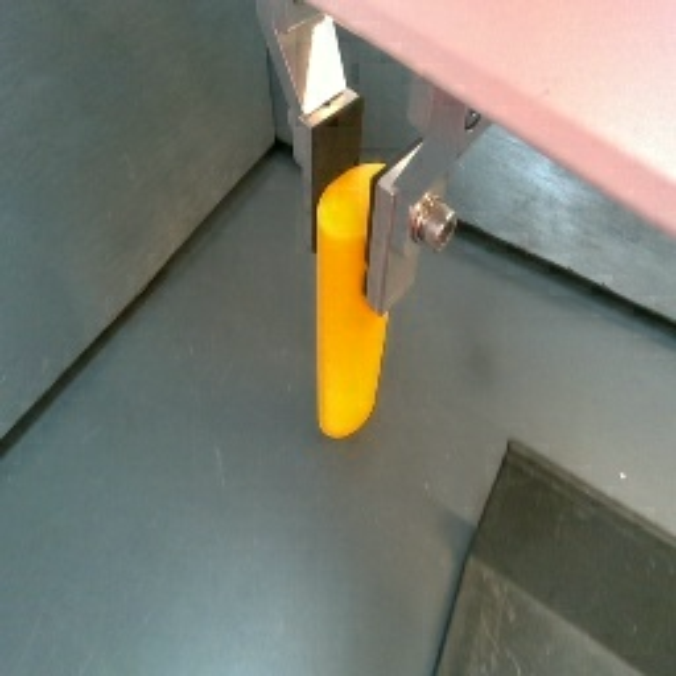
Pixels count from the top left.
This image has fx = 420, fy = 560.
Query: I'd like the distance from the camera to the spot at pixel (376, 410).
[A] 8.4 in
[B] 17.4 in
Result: [A] 8.4 in
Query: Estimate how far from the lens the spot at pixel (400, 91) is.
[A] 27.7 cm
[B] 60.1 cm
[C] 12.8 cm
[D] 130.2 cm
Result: [A] 27.7 cm
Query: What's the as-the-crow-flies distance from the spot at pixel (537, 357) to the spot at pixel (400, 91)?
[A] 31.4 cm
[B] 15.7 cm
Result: [B] 15.7 cm
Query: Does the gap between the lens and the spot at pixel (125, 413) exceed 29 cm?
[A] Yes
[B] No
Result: [B] No
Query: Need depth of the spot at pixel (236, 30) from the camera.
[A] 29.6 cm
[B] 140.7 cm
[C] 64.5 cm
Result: [A] 29.6 cm
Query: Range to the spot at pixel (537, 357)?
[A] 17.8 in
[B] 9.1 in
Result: [B] 9.1 in
